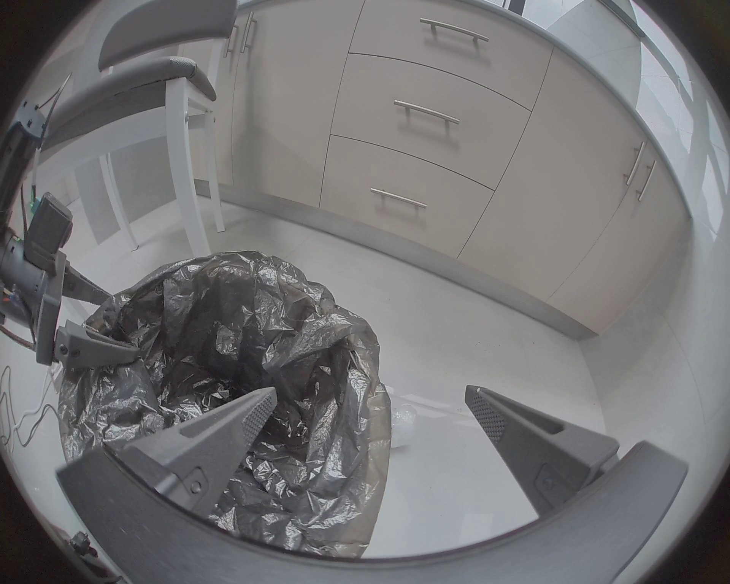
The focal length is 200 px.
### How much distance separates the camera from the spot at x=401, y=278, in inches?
24.2 inches.

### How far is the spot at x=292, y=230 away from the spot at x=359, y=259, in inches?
10.6 inches.

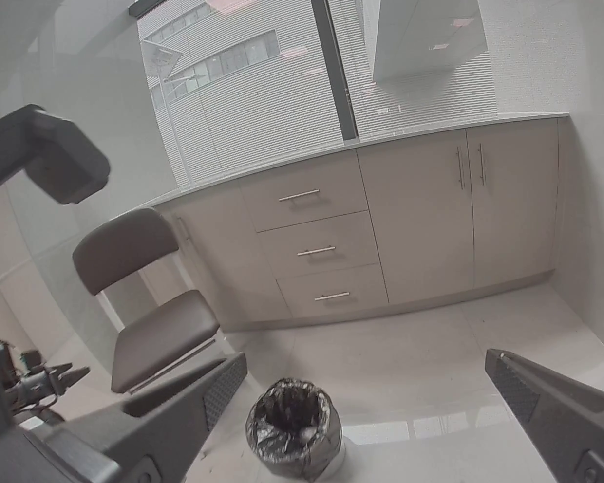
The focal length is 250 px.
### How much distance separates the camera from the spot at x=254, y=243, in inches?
40.9 inches.

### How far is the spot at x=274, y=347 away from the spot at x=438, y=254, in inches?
34.4 inches.

